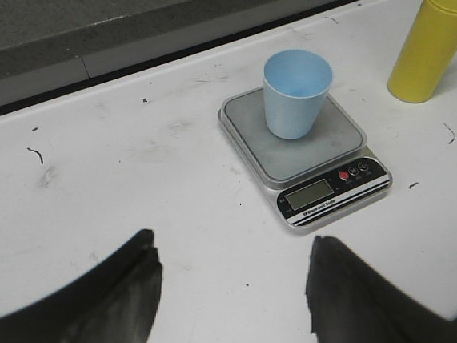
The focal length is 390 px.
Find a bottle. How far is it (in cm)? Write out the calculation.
Location: (444, 18)
Opposite edges: (410, 31), (455, 52)
Span in pixels = √((455 - 410)² + (52 - 31)²) = 50 px
Physical span ≈ 6.1 cm
Distance from the camera = focal length × physical span / span in pixels = 390 × 6.1 / 50 = 47.6 cm
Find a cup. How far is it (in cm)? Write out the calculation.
Location: (298, 77)
Opposite edges: (298, 50), (298, 138)
Span in pixels = 138 - 50 = 88 px
Physical span ≈ 9.9 cm
Distance from the camera = focal length × physical span / span in pixels = 390 × 9.9 / 88 = 43.9 cm
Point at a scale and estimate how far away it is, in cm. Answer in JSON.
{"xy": [318, 177], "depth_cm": 45.8}
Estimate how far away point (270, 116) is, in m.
0.448
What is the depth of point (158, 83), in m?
0.576
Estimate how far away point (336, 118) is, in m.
0.493
